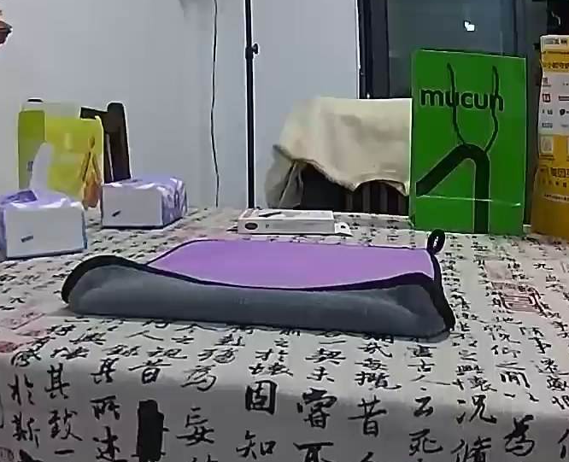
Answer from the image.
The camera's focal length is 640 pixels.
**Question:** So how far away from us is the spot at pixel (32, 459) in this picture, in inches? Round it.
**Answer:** 15 in

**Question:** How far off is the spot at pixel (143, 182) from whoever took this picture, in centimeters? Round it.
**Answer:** 91 cm

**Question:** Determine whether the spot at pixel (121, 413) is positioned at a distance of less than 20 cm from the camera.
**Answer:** no

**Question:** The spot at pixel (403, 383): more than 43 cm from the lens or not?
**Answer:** no

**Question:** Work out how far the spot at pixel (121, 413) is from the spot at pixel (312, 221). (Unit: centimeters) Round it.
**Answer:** 54 cm

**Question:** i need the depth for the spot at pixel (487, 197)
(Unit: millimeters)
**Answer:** 914 mm

